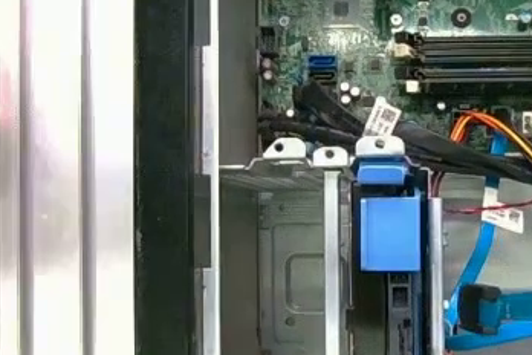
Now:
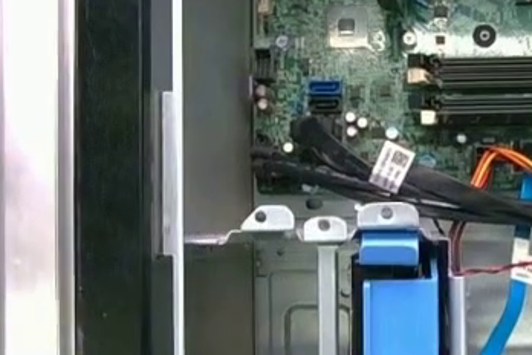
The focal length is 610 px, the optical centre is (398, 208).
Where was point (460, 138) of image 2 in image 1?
[440, 105]
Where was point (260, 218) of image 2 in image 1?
[278, 147]
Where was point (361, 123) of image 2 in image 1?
[354, 92]
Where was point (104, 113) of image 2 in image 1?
[158, 61]
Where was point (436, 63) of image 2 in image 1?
[419, 40]
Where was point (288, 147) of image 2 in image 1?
[289, 113]
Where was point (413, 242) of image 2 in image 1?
[401, 167]
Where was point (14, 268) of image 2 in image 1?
[41, 223]
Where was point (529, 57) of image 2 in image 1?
[500, 36]
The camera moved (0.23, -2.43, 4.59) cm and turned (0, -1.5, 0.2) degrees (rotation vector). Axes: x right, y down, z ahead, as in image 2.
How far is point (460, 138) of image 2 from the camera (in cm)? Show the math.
Same point in image 1: (440, 105)
Lens distortion: small
Without the rotation = (440, 105) rotated by (0, 1.5, -0.2) degrees = (456, 105)
Shift in y = 105 − 138 = -33 px
Pixels from centre = 105 − 208 = -103 px
Depth = (focal length × move down − pixels from centre × move ahead) / shift = (610 × (-2.43) − (-103) × 4.59) / (-33) = (-1482.3 − (-472.77)) / (-33) = -1009.53 / (-33) = 30.6 cm
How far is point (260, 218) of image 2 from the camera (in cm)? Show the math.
Same point in image 1: (278, 147)
Lens distortion: small
Without the rotation = (278, 147) rotated by (0, 1.5, -0.2) degrees = (294, 148)
Shift in y = 148 − 218 = -70 px
Pixels from centre = 148 − 208 = -60 px
Depth = (focal length × move down − pixels from centre × move ahead) / shift = (610 × (-2.43) − (-60) × 4.59) / (-70) = (-1482.3 − (-275.4)) / (-70) = -1206.9 / (-70) = 17.2 cm
